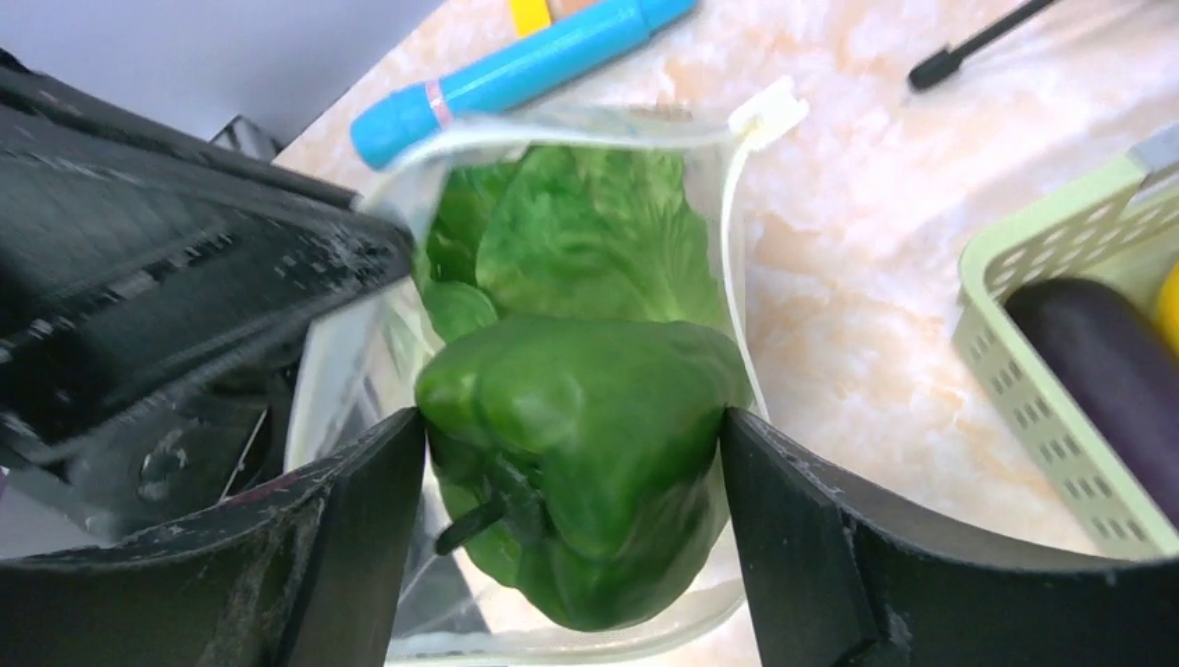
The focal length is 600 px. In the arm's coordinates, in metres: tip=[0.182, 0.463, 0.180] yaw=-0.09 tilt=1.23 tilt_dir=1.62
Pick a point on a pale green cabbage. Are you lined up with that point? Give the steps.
Pale green cabbage: at (584, 236)
Spot straight below the gripper: (573, 420)
Gap right in the image ≈ -0.007 m
Gap up in the image ≈ 0.066 m
Image right, in the arm's axes = (cos(yaw), sin(yaw)) = (cos(-0.09), sin(-0.09)) = (0.996, -0.090)
Image up, in the arm's axes = (-sin(yaw), cos(yaw)) = (0.090, 0.996)
Move = gap right * image right + gap up * image up = -0.007 * (0.996, -0.090) + 0.066 * (0.090, 0.996) = (-0.001, 0.066) m
Goal = tip + move = (0.182, 0.463) + (-0.001, 0.066) = (0.181, 0.529) m
Length of the move = sqrt((-0.001)^2 + 0.066^2) = 0.066 m
Lined up (within 0.02 m)? 0.066 >= 0.02, so no
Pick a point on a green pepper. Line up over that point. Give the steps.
Green pepper: at (584, 432)
Spot straight below the gripper: (573, 420)
Gap right in the image ≈ 0.014 m
Gap up in the image ≈ -0.009 m
Image right, in the arm's axes = (cos(yaw), sin(yaw)) = (cos(-0.09), sin(-0.09)) = (0.996, -0.090)
Image up, in the arm's axes = (-sin(yaw), cos(yaw)) = (0.090, 0.996)
Move = gap right * image right + gap up * image up = 0.014 * (0.996, -0.090) + (-0.009) * (0.090, 0.996) = (0.013, -0.010) m
Goal = tip + move = (0.182, 0.463) + (0.013, -0.010) = (0.195, 0.453) m
Length of the move = sqrt(0.013^2 + (-0.010)^2) = 0.016 m
Lined up to begin with (within 0.02 m)? 0.016 < 0.02, so yes
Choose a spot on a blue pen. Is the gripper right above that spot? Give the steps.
Blue pen: at (515, 68)
Spot straight below the gripper: (573, 420)
Gap right in the image ≈ -0.089 m
Gap up in the image ≈ 0.246 m
Image right, in the arm's axes = (cos(yaw), sin(yaw)) = (cos(-0.09), sin(-0.09)) = (0.996, -0.090)
Image up, in the arm's axes = (-sin(yaw), cos(yaw)) = (0.090, 0.996)
Move = gap right * image right + gap up * image up = -0.089 * (0.996, -0.090) + 0.246 * (0.090, 0.996) = (-0.067, 0.253) m
Goal = tip + move = (0.182, 0.463) + (-0.067, 0.253) = (0.115, 0.716) m
Length of the move = sqrt((-0.067)^2 + 0.253^2) = 0.262 m
Lined up (within 0.02 m)? 0.262 >= 0.02, so no
